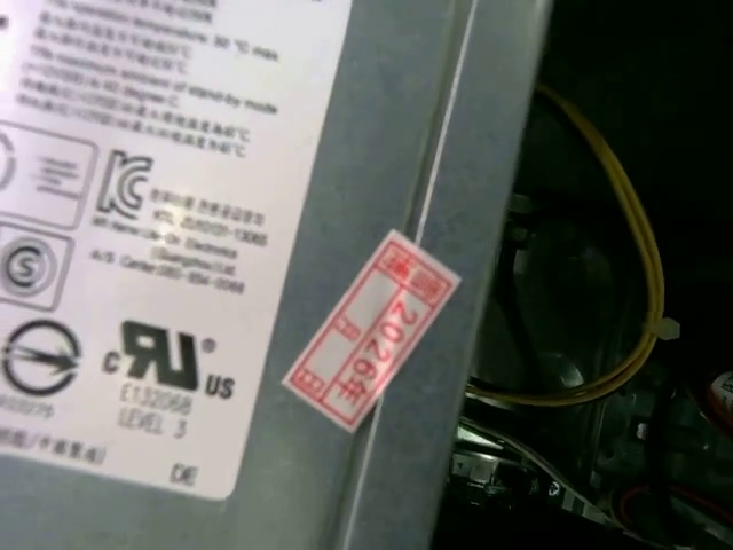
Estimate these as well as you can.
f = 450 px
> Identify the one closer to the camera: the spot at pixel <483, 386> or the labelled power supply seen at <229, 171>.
The labelled power supply seen at <229, 171> is the nearer one.
